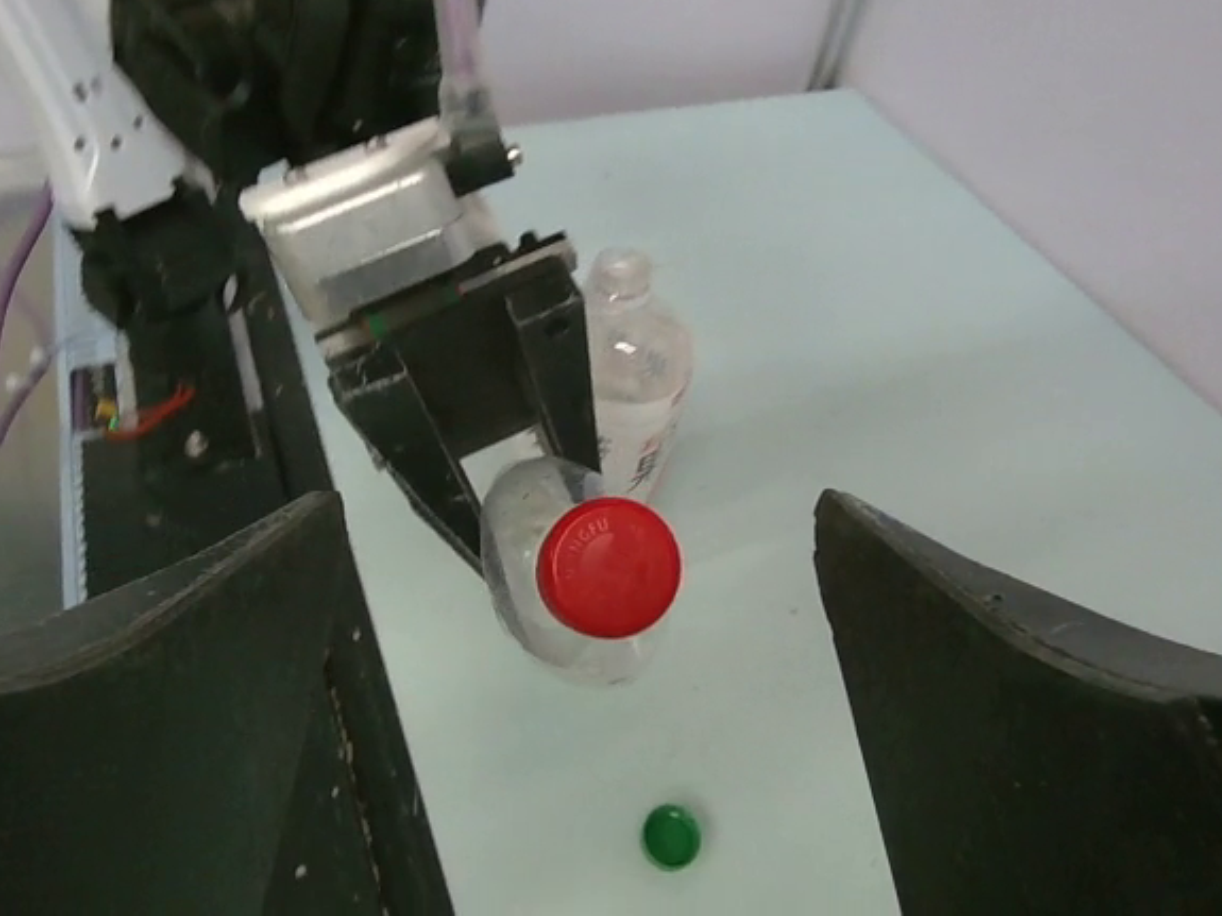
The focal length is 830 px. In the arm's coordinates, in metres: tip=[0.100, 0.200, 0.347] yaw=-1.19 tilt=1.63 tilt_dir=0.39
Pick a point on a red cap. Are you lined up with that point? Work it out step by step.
Red cap: at (608, 566)
Where the gripper would land if it went straight down: (559, 604)
Error right in the picture ≈ 0.010 m
Error up in the picture ≈ 0.008 m
Picture right, in the arm's axes = (cos(yaw), sin(yaw)) = (cos(-1.19), sin(-1.19)) = (0.372, -0.928)
Picture up, in the arm's axes = (-sin(yaw), cos(yaw)) = (0.928, 0.372)
Move = error right * picture right + error up * picture up = 0.010 * (0.372, -0.928) + 0.008 * (0.928, 0.372) = (0.011, -0.006) m
Target = tip + move = (0.100, 0.200) + (0.011, -0.006) = (0.111, 0.194) m
Distance to move = sqrt(0.011^2 + (-0.006)^2) = 0.013 m
Lined up (within 0.02 m)? 0.013 < 0.02, so yes
